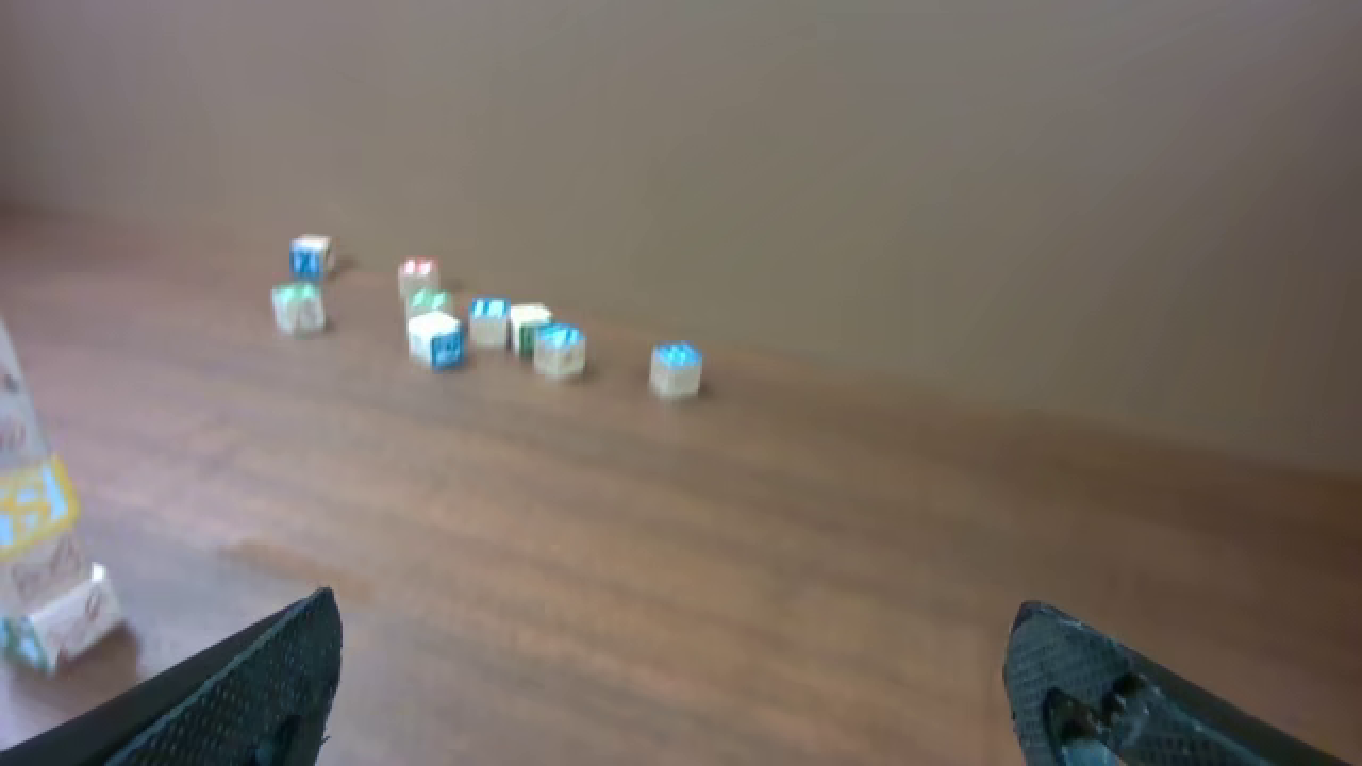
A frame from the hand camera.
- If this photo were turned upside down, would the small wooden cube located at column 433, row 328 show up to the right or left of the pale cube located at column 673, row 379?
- Right.
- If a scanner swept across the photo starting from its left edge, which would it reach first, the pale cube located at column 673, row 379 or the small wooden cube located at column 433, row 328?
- The small wooden cube.
